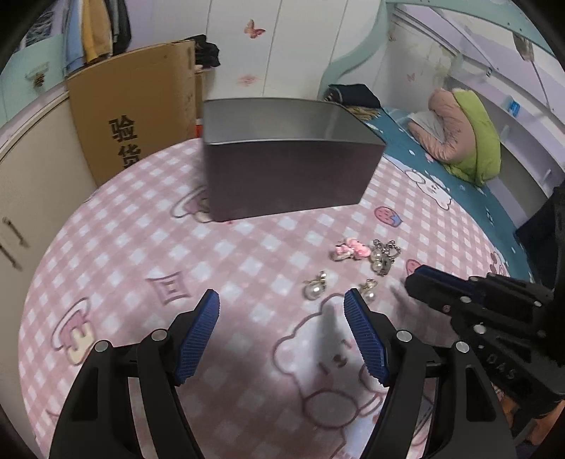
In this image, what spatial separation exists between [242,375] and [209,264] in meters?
0.077

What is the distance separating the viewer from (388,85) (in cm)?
125.1

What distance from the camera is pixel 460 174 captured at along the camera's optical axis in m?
1.012

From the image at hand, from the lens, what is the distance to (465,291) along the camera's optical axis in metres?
0.099

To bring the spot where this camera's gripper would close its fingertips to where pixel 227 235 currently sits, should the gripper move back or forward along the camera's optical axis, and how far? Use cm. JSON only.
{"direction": "forward", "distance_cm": 3.1}

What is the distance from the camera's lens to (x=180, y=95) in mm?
548

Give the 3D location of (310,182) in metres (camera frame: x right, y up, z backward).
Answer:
(0.021, 0.042, -0.163)

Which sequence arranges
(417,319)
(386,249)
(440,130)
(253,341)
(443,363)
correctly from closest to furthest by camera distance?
1. (443,363)
2. (253,341)
3. (417,319)
4. (386,249)
5. (440,130)

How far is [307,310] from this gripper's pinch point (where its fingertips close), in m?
0.020

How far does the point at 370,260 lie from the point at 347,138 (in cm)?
12.7

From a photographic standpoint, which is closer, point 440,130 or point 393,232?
point 393,232

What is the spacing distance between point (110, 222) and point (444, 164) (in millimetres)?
1539

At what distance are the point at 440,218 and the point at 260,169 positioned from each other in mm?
227

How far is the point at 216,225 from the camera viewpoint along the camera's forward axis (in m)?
0.165

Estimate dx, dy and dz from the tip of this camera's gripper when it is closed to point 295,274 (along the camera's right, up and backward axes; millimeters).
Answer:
(8, 9, -19)

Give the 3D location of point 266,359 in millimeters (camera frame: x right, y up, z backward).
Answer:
(-10, -71, -112)

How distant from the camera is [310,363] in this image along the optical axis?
0.372ft

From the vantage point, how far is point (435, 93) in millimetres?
988

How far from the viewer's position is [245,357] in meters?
0.111

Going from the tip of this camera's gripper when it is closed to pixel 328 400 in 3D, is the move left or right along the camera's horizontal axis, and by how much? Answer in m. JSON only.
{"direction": "right", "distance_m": 0.026}

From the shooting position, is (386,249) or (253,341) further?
(386,249)

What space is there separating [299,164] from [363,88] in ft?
4.720

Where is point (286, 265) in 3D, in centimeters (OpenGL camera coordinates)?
(0.2, -2.0, -15.3)

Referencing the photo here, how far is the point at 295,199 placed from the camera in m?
0.174

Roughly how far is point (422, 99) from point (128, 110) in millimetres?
2090

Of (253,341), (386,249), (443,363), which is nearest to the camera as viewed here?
(443,363)

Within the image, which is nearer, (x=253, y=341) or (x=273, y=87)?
(x=253, y=341)
